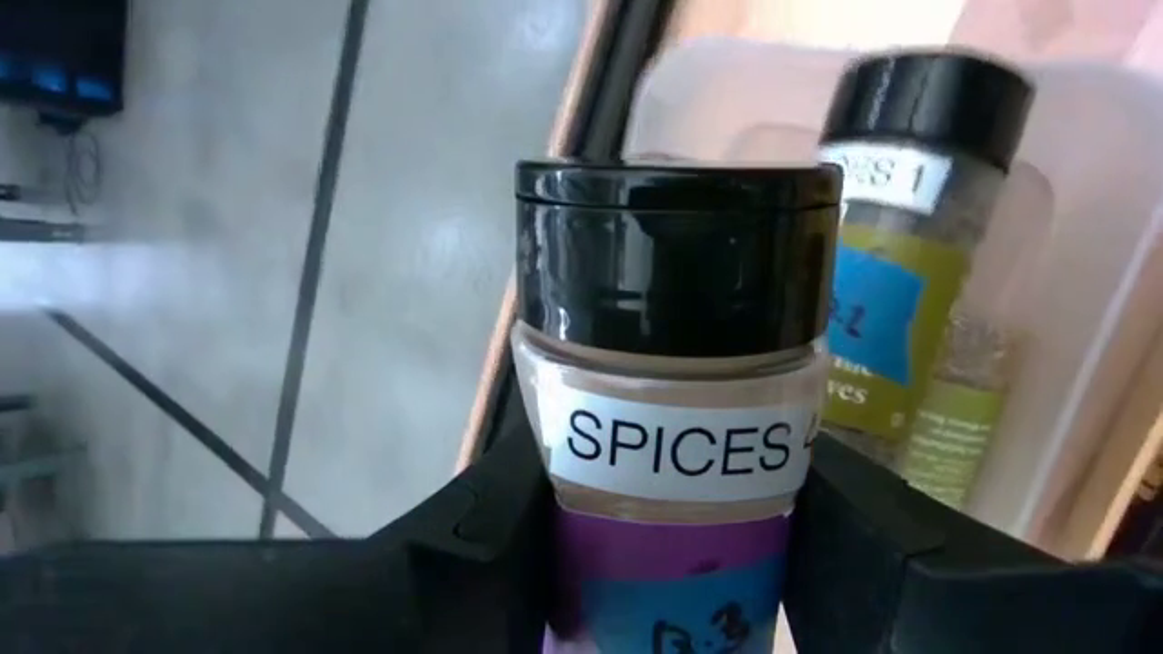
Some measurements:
Prompt: In a per-half count of items, which half's total, left or right, does the yellow-green label at pixel (x=898, y=271) not add to?
Response: left

Prompt: Suppose both were swapped for identical balls at the same spots. Which ball would appear tinier, the purple label at pixel (x=667, y=587) or the yellow-green label at pixel (x=898, y=271)?
Response: the yellow-green label

Prompt: If this photo were printed on thin paper and held up to a light, would the purple label at pixel (x=667, y=587) look to the left or right of the yellow-green label at pixel (x=898, y=271) when seen from the back?
Response: right

